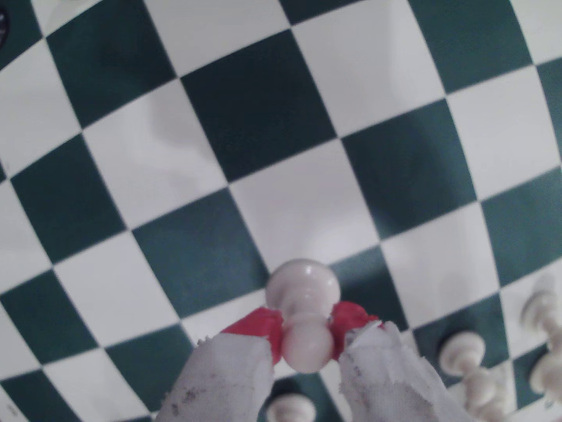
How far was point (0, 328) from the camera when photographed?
17.0cm

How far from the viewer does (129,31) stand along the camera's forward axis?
0.136 m

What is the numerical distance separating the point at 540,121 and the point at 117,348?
0.179 metres

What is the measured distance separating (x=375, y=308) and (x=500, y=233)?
0.053 m

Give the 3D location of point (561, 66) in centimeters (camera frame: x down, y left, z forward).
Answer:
(-5.3, -10.0, 13.7)

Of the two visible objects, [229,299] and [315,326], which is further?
[229,299]

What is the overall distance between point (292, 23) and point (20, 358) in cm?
17.5

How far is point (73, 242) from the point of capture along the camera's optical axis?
0.516 ft

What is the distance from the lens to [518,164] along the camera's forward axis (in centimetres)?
14.8

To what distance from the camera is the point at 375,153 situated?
148 millimetres

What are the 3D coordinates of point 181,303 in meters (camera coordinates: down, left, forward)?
(0.032, 0.035, 0.164)

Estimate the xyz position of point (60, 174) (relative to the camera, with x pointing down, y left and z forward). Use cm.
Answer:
(-1.3, 7.6, 15.0)

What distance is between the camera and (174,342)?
170 millimetres

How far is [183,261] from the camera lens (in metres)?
0.159

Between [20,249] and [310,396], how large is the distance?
0.417 feet

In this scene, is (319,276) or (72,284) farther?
(72,284)

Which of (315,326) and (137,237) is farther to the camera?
(137,237)

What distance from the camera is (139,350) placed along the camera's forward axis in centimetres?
17.1

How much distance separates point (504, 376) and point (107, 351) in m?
0.166

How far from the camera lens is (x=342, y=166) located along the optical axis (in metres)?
0.149

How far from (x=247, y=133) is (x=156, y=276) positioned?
58 mm
